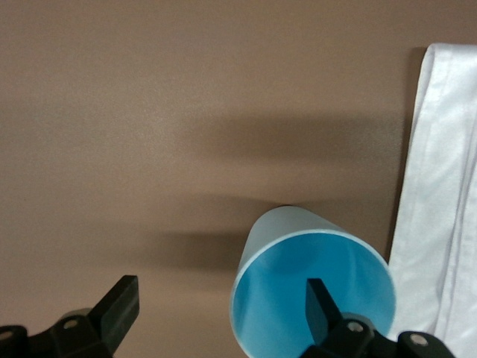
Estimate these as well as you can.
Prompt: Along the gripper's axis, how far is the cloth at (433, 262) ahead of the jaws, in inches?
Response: The fingertips would come level with the cloth at (433, 262) after a forward move of 1.9 in.

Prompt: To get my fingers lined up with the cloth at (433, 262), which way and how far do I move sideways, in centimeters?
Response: Lining my fingers up with the cloth at (433, 262) takes a sideways move of 15.2 cm right.

